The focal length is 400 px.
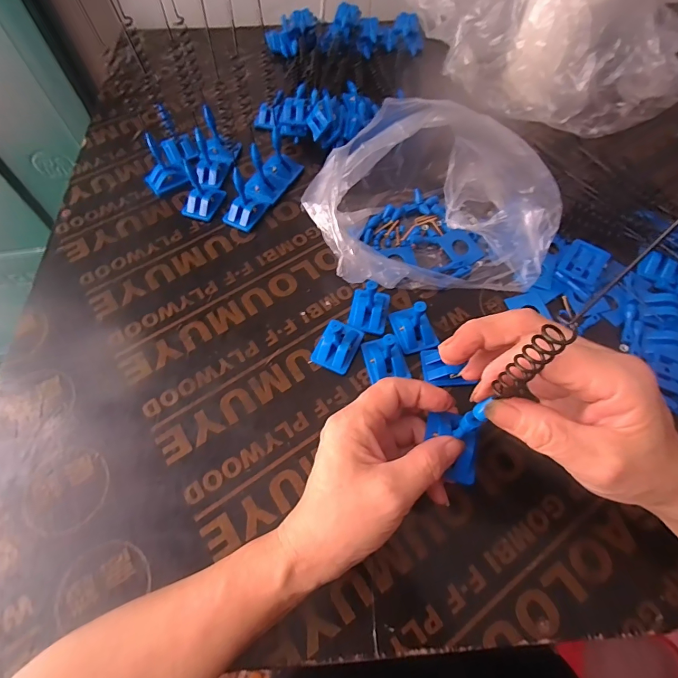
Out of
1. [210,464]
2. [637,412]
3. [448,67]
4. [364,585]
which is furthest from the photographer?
[448,67]

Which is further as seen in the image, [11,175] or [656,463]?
[11,175]

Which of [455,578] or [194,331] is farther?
[194,331]

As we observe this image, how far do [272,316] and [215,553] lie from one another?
0.649 feet

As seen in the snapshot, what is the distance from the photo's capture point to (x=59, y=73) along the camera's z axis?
0.598 metres

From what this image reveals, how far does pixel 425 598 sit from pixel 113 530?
0.227 m

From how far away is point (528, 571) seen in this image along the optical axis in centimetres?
27.9

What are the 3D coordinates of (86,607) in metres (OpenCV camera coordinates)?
(-0.171, 0.182, 0.271)

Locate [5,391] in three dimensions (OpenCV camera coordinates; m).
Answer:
(-0.287, 0.045, 0.345)

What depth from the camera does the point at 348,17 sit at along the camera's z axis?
21.89 inches

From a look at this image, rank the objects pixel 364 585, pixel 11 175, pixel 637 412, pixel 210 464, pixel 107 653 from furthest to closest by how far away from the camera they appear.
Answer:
pixel 11 175 > pixel 210 464 > pixel 364 585 > pixel 107 653 > pixel 637 412

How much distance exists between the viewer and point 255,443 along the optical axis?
32.0 cm

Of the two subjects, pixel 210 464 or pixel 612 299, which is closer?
pixel 210 464

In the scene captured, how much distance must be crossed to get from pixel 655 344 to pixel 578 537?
18.2 centimetres

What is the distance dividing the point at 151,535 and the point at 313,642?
0.441 ft

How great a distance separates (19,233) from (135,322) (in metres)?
0.747

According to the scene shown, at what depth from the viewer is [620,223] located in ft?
1.308

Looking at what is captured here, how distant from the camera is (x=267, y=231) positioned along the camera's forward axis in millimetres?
428

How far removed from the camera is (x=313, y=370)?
35.1 centimetres

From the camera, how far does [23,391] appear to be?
343 millimetres

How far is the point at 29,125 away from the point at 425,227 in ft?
2.247

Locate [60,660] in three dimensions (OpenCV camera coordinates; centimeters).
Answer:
(-14.8, 17.1, 21.3)

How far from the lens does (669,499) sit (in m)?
0.200
